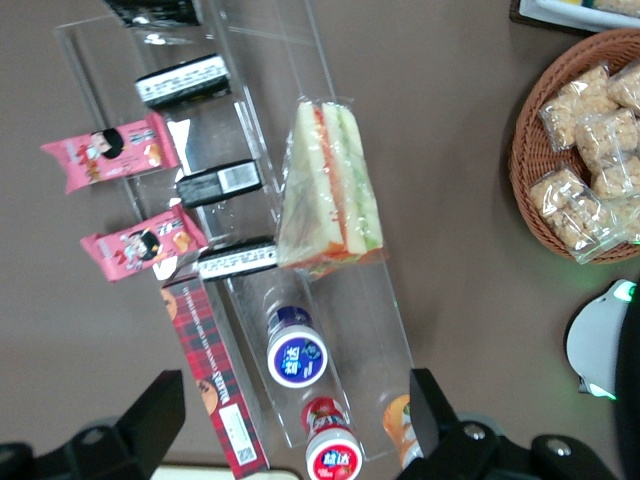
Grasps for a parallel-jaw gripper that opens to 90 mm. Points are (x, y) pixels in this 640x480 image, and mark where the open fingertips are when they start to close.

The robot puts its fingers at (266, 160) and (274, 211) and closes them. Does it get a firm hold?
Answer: No

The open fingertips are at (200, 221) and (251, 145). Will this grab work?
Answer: Yes

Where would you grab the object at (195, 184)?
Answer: [[214, 155], [231, 207]]

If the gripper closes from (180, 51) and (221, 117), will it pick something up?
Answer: Yes

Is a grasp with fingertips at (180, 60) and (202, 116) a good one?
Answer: Yes

